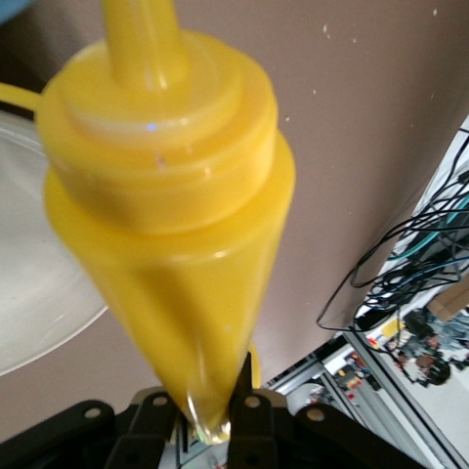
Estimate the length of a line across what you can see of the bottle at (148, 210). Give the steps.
Actual size ≈ 5.8 cm
Edges: (46, 183), (276, 244)
Apparent size = √((276 − 46)² + (244 − 183)²) = 238 px
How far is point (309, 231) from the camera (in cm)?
41.4
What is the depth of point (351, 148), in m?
0.331
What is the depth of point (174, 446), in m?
0.112
